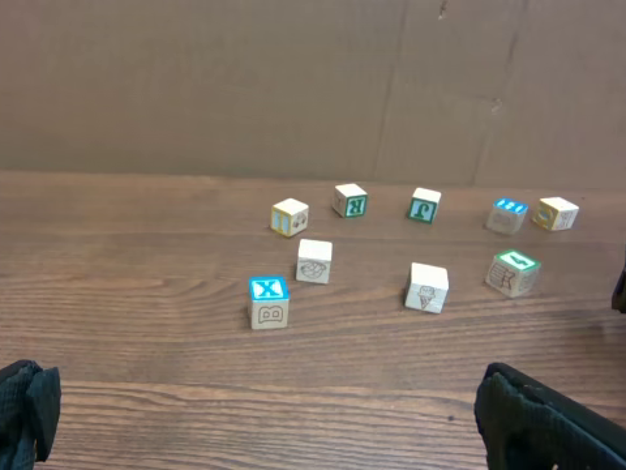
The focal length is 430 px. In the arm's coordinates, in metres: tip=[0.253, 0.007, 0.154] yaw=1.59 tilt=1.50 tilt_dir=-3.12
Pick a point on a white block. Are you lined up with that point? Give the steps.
White block: at (313, 250)
Going straight down, the gripper lands: below the image
Error right in the image ≈ 0.062 m
Error up in the image ≈ 0.273 m
Image right, in the arm's axes = (cos(yaw), sin(yaw)) = (cos(1.59), sin(1.59)) = (-0.019, 1.000)
Image up, in the arm's axes = (-sin(yaw), cos(yaw)) = (-1.000, -0.019)
Move = error right · image right + error up · image up = 0.062 · (-0.019, 1.000) + 0.273 · (-1.000, -0.019) = (-0.274, 0.057) m
New position = tip + move = (0.253, 0.007) + (-0.274, 0.057) = (-0.021, 0.064) m
Distance to move = √((-0.274)² + 0.057²) = 0.280 m
Lined up (within 0.02 m)? 0.280 ≥ 0.02, so no
